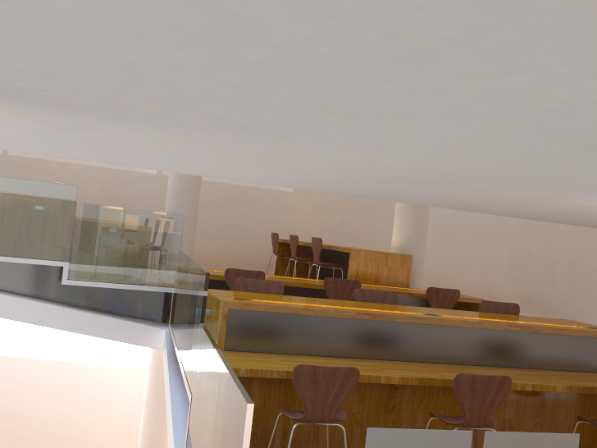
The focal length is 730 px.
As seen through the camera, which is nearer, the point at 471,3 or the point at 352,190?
the point at 471,3

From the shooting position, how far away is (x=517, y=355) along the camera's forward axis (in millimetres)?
5202

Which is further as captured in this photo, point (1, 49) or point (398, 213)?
point (398, 213)

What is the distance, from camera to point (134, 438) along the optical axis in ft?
36.5

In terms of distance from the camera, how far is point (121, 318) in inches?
295

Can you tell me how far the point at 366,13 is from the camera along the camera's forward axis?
0.56 meters

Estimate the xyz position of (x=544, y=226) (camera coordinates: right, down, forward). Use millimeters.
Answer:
(3051, 26, 8997)

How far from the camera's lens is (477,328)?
5.10 meters

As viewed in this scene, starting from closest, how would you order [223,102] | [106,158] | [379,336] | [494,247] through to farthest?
[223,102] < [106,158] < [379,336] < [494,247]

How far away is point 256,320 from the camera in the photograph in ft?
15.2

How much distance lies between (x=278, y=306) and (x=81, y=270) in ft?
10.8

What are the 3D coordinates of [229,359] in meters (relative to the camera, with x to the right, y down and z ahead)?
(-0.41, 0.80, 4.27)

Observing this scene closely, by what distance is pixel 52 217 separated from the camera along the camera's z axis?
23.5ft

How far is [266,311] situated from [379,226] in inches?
306

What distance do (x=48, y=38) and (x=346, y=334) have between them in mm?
4203

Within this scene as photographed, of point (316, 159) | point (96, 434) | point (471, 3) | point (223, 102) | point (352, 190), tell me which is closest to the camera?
point (471, 3)

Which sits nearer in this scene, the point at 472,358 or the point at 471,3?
the point at 471,3

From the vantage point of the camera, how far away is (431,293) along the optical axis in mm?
7356

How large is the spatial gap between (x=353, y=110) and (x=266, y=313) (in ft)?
12.3

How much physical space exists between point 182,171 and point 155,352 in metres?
7.23

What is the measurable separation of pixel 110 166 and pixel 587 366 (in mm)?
7903

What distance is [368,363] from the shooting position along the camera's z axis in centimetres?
467

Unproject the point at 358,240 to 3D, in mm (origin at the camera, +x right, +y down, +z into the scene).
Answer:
(1008, 268, 12135)
